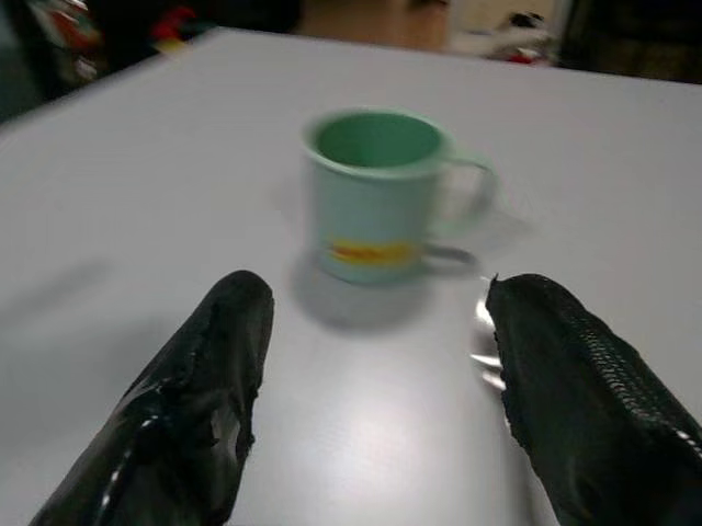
Between the spot at pixel <308, 290> and the spot at pixel <392, 174>, the more distant from the lens is the spot at pixel <308, 290>.
Between the spot at pixel <344, 381> and the spot at pixel <67, 23>, the more distant from the lens is the spot at pixel <67, 23>.
Between the spot at pixel <391, 112> and the spot at pixel <485, 384>, the more distant from the lens is the spot at pixel <391, 112>.
In camera coordinates, the spot at pixel <347, 425> has a depth of 20.0 centimeters.
